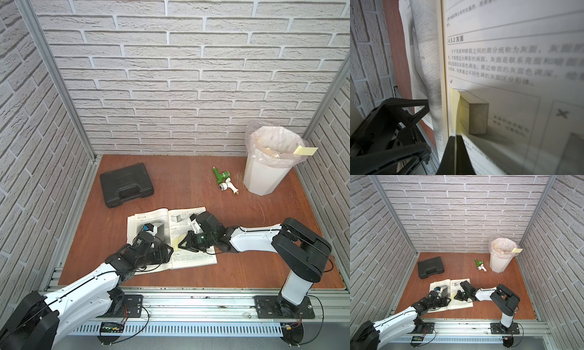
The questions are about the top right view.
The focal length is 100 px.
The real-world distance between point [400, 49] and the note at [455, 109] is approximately 10.7 inches.
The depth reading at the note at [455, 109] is 4.6 inches.
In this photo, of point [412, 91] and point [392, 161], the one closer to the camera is point [392, 161].
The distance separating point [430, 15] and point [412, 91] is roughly 7.9 inches.
